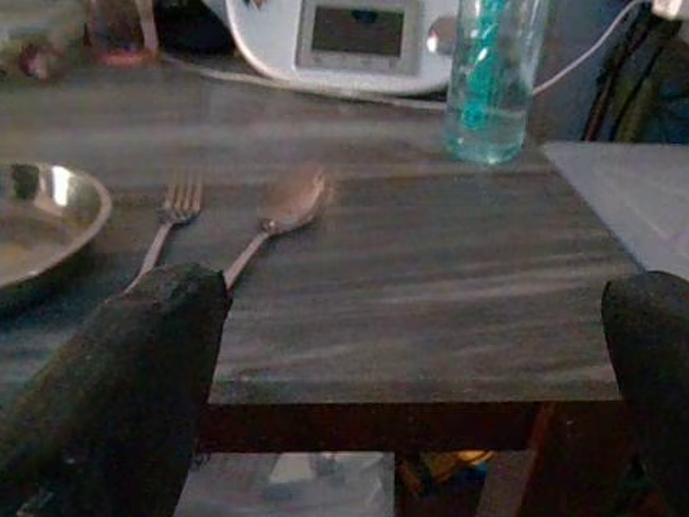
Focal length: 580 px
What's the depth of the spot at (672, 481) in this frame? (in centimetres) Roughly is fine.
7 cm

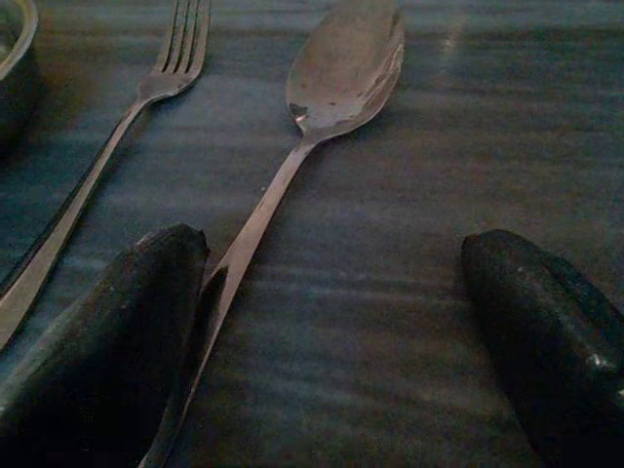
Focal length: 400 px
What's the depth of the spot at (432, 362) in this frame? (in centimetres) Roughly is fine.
9 cm

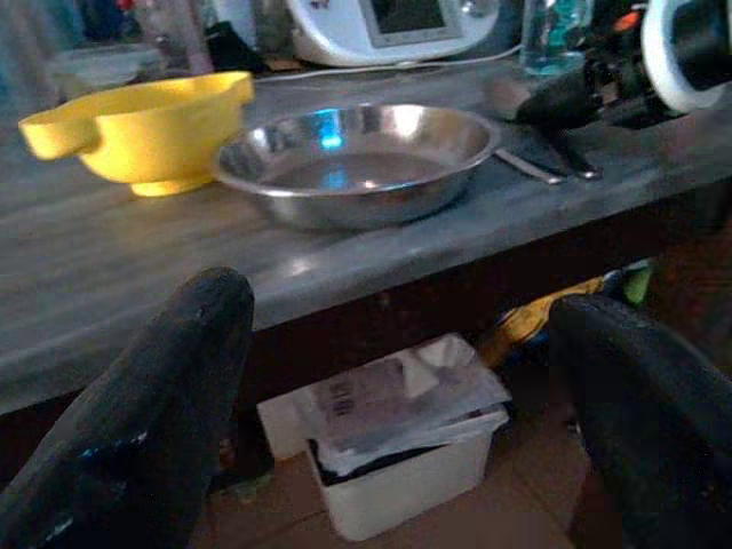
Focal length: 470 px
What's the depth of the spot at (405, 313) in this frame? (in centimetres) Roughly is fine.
24 cm

